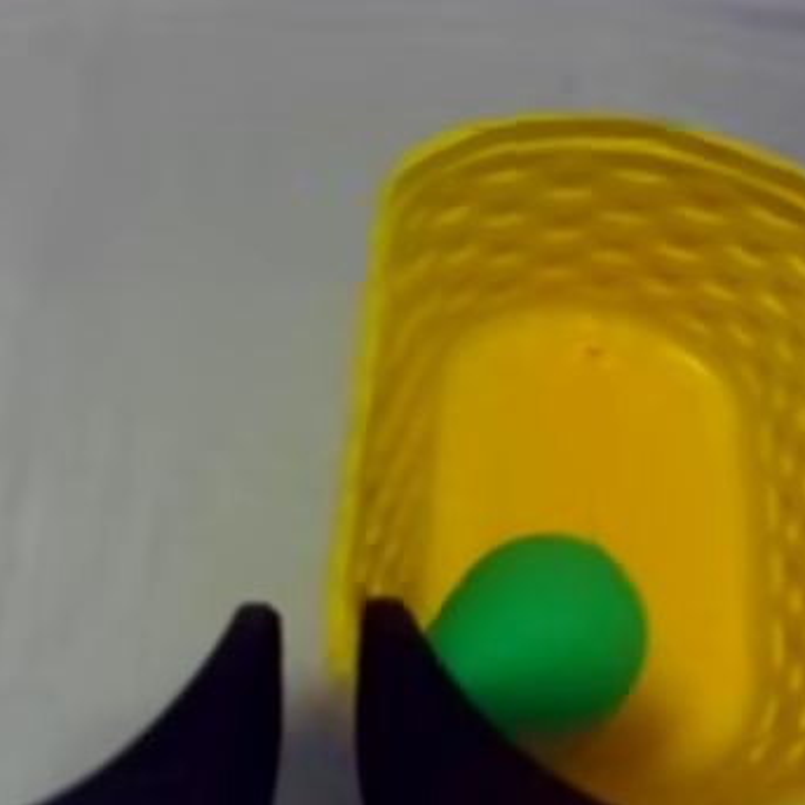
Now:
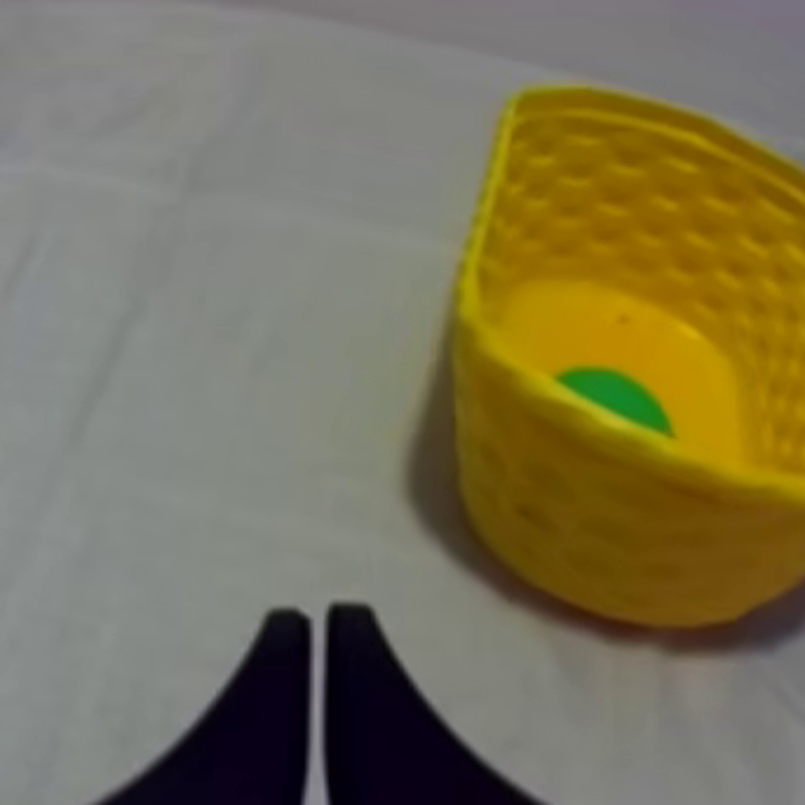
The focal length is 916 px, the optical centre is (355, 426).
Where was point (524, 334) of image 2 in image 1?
[467, 413]
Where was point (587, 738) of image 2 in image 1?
out of view
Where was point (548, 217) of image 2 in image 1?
[477, 261]
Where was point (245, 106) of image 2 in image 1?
[106, 126]
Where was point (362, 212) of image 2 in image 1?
[257, 264]
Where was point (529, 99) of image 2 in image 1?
[416, 163]
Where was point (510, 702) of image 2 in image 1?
out of view
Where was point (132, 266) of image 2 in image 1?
[3, 424]
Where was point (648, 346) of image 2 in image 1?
[624, 384]
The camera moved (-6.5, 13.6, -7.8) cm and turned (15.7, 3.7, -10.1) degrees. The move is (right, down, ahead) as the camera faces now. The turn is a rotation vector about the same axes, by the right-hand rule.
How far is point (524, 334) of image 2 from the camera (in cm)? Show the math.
In image 1: (467, 413)
Lens distortion: small
Corrected for the turn = (467, 413) rotated by (-15.7, -3.7, 10.1) degrees = (388, 683)
Parallax in y = 683 - 334 = 349 px
Pixels from centre = 683 - 426 = 257 px
Depth = (focal length · move down - pixels from centre · move ahead) / parallax = (916 · 13.6 - 257 · (-7.8)) / 349 = (12457.6 - (-2004.6)) / 349 = 14462.2 / 349 = 41.4 cm
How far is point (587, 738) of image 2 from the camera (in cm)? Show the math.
In image 1: out of view, so can't triangulate
Depth by eye ≈ 28.8 cm
